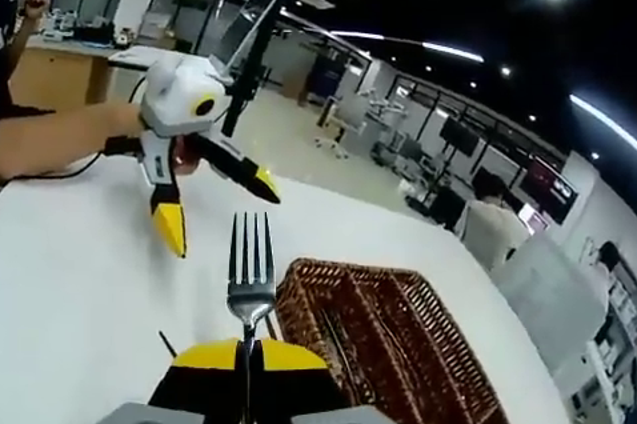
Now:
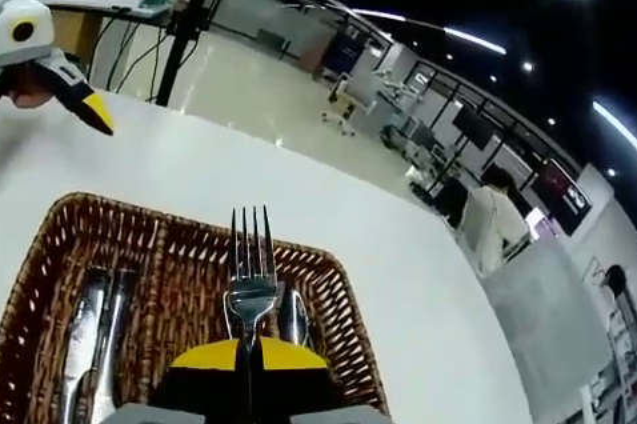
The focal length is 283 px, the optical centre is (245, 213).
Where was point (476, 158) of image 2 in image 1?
[464, 164]
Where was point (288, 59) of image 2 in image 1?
[271, 86]
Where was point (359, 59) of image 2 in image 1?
[341, 80]
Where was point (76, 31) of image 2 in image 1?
[87, 76]
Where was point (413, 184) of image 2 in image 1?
[408, 198]
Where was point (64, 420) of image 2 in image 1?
hidden
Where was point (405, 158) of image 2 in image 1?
[396, 172]
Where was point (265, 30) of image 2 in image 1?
hidden
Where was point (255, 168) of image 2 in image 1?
[337, 217]
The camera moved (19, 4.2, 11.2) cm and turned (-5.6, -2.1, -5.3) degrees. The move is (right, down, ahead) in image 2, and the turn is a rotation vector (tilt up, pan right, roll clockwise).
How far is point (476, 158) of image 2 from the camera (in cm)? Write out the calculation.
Same point in image 1: (464, 164)
Lens distortion: too large to triangulate
Depth ≈ 352.9 cm
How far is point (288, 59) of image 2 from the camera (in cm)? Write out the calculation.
Same point in image 1: (271, 86)
Lens distortion: too large to triangulate
Depth ≈ 514.0 cm
